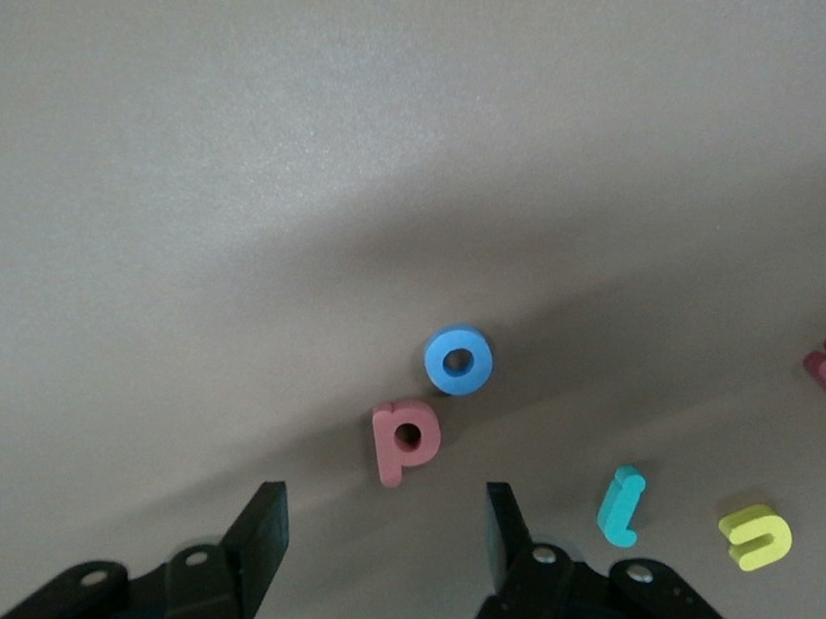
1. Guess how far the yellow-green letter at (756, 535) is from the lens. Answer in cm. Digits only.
20.3
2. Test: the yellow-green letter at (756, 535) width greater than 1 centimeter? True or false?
true
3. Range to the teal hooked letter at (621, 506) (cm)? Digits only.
19.7
